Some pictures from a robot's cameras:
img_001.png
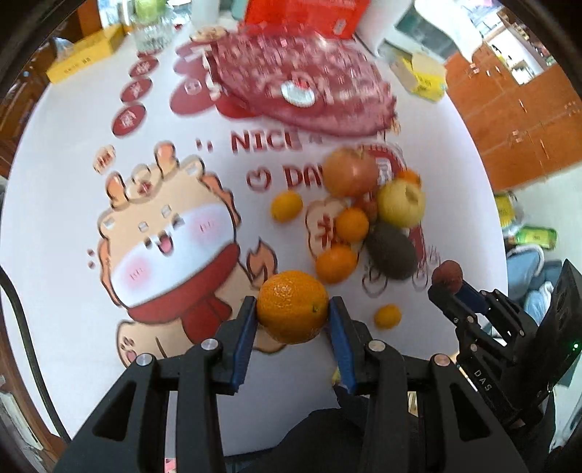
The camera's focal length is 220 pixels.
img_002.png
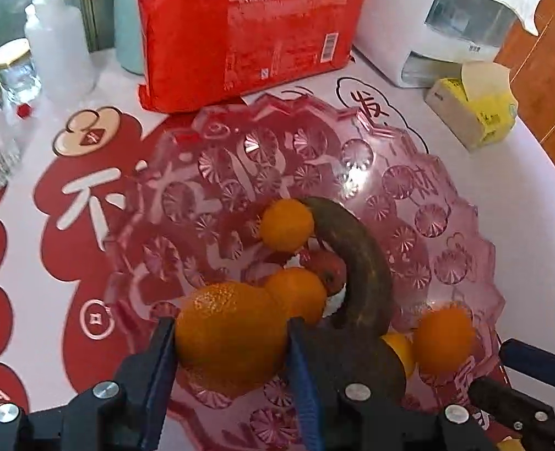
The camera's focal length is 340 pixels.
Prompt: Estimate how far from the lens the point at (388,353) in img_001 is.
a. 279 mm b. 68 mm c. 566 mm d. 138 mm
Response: b

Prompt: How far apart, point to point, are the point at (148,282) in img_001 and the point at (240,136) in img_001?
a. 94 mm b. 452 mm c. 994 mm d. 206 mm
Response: d

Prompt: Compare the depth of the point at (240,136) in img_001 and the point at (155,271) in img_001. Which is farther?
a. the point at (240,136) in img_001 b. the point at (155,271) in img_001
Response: a

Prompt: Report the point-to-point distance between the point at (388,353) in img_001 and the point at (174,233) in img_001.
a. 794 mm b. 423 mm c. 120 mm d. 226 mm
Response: d

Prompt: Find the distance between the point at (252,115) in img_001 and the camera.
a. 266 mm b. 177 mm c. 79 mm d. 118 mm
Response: a

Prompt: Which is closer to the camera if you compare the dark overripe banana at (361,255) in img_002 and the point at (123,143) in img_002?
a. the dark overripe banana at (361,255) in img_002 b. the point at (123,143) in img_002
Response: a

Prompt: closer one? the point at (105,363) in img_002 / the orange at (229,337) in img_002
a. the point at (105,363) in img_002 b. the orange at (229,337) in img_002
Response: b

